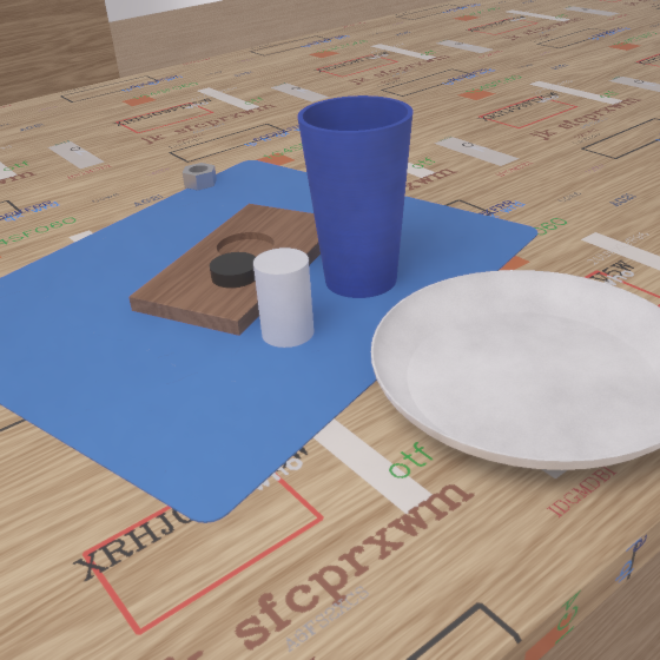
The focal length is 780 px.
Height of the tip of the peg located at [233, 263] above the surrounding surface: 0.9 centimetres
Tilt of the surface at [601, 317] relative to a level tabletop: 32 degrees
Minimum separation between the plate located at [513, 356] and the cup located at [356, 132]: 3.6 centimetres
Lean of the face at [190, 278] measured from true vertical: 90 degrees
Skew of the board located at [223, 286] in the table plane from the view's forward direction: 27 degrees
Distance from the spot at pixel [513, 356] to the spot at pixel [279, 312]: 13.3 centimetres
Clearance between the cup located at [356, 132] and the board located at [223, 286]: 1.7 centimetres
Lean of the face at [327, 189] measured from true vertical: 5 degrees
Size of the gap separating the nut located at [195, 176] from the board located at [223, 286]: 7.3 centimetres
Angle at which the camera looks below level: 33 degrees
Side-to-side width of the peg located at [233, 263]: 3.2 centimetres
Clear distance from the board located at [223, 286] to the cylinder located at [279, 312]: 1.0 centimetres
